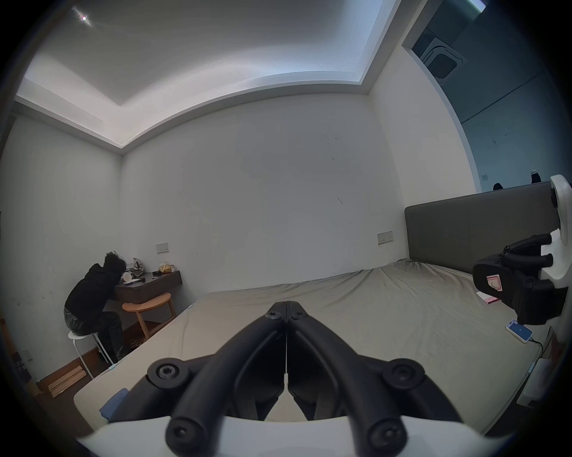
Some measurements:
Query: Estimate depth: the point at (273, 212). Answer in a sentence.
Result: The point at (273, 212) has a depth from the camera of 1.43 metres.
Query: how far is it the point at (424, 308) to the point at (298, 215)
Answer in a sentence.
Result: Measured in 3D, the distance from the point at (424, 308) to the point at (298, 215) is 1.14 metres.
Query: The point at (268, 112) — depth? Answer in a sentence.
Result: The depth of the point at (268, 112) is 1.43 metres.
